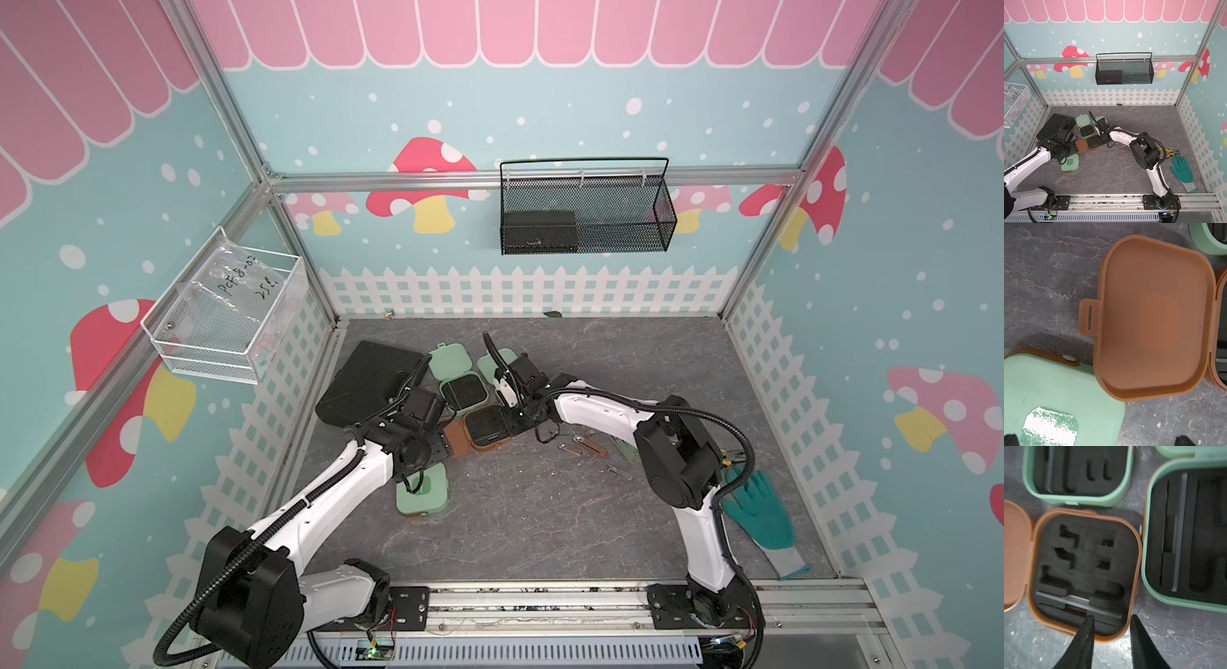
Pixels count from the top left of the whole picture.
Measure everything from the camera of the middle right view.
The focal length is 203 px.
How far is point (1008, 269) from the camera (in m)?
0.167
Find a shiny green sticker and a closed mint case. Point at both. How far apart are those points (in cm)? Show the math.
Shiny green sticker: pixel (1049, 436), depth ≈ 15.3 cm
Closed mint case: pixel (1053, 386), depth ≈ 15.0 cm
Gap across the image ≈ 3.6 cm
Depth gap = 15.3 - 15.0 = 0.3 cm
Straight-line distance = sqrt(gap across the image^2 + depth gap^2) = sqrt(3.6^2 + 0.3^2) = 3.6 cm
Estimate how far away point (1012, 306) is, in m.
0.169
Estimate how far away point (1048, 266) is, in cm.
17.1
